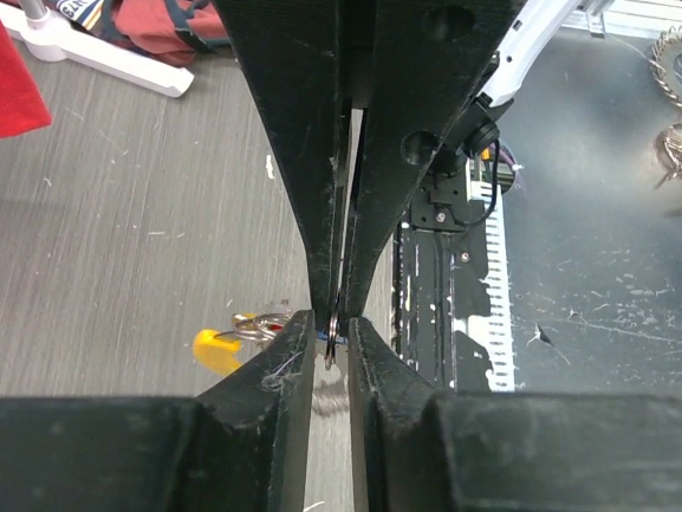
* **the spot at (560,39) farther than the spot at (180,147) by:** 13.6 cm.
* **depth reading for the spot at (631,237):** 57.9 cm.
* **camera depth of the spot at (82,45):** 54.9 cm.
